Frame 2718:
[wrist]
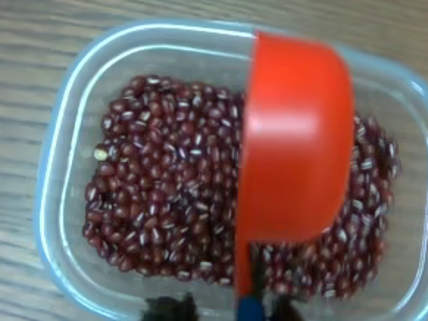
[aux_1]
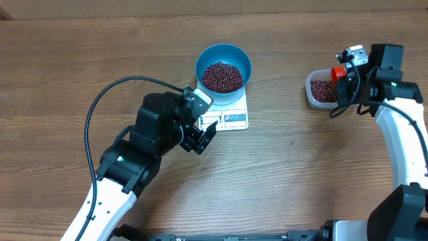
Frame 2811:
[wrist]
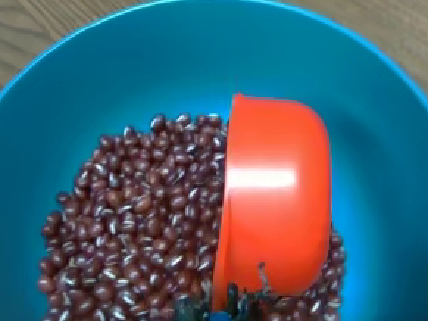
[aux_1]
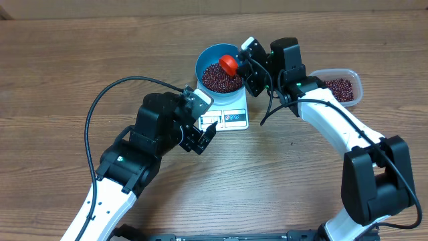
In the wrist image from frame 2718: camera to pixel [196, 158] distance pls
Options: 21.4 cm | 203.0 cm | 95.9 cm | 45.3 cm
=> 21.4 cm
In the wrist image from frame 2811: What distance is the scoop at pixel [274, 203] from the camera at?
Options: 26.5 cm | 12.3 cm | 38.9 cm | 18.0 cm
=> 12.3 cm
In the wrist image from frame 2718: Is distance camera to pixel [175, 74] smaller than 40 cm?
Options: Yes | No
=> Yes
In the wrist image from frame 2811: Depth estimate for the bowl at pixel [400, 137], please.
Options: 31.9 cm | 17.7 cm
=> 17.7 cm
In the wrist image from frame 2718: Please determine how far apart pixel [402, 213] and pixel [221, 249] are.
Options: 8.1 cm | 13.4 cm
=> 8.1 cm
